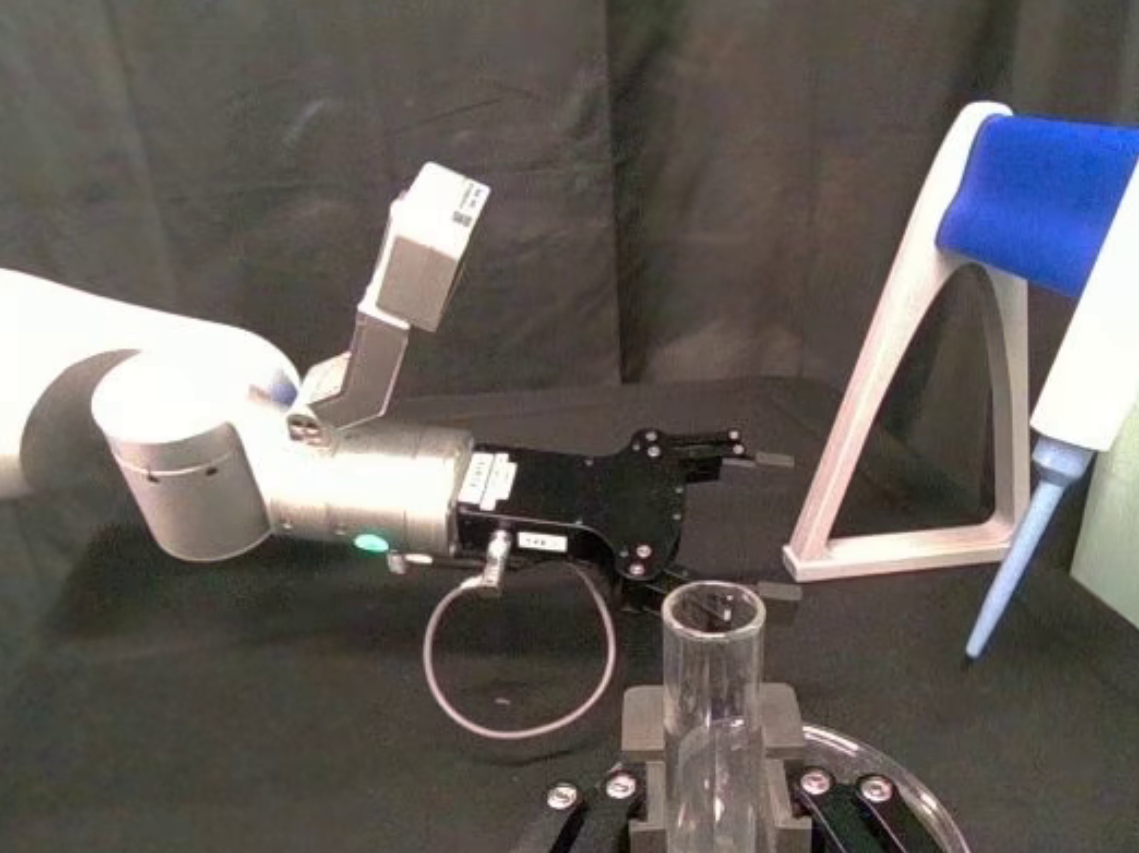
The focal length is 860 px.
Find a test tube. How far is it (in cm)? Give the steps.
Location: (721, 664)
Endpoints: (666, 735), (760, 735)
Apparent size = 760 - 666 = 94 px
Physical size ≈ 1.5 cm
Depth = focal length · physical size / apparent size = 860 · 1.5 / 94 = 13.7 cm
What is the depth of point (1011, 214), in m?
0.40
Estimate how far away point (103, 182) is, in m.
0.68
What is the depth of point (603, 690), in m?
0.41
